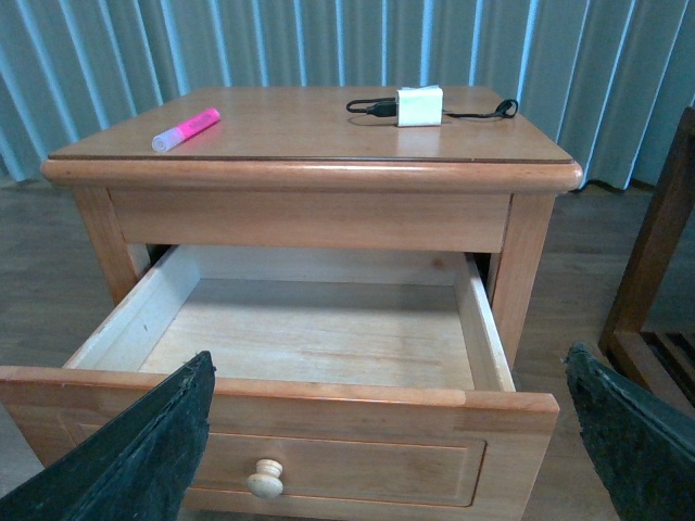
how far is it point (219,201) to point (227,328)
Answer in centimetres.
=> Estimated: 15 cm.
Need depth of point (382,61) from the camera. Answer in centimetres.
=> It's 142 cm away.
Estimate the camera's range to point (219,201). Answer in centimetres.
=> I'd say 40 cm.
Distance of point (227,328) from the lens in centimetres?
=> That's 48 cm.
Checking: how far is point (137,59) from my camera right now in centimetres?
=> 141 cm.
How far into the scene is point (39,136), counting from the camera in centimetres?
=> Close to 159 cm.
How much distance separates the camera from point (609,93) in centimetres?
=> Roughly 148 cm from the viewpoint.
